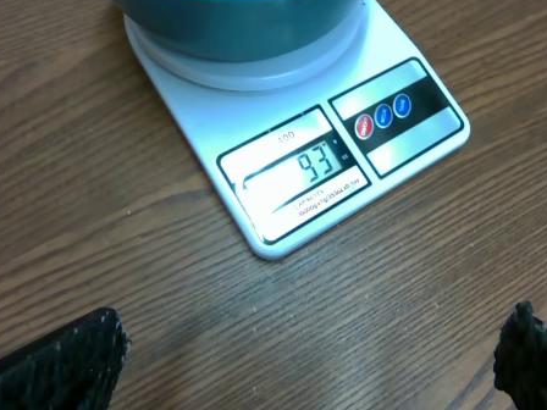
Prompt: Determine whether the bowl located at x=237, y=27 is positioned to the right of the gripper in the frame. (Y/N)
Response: N.

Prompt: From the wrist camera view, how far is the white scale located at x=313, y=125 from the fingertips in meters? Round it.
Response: 0.15

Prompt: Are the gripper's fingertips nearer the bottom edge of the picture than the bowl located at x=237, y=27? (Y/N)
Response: Y.

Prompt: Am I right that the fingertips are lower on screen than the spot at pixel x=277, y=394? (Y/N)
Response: N.

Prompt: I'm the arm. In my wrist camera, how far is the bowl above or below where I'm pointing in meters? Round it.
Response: up 0.06

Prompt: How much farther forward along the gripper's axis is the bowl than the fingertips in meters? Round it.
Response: 0.11

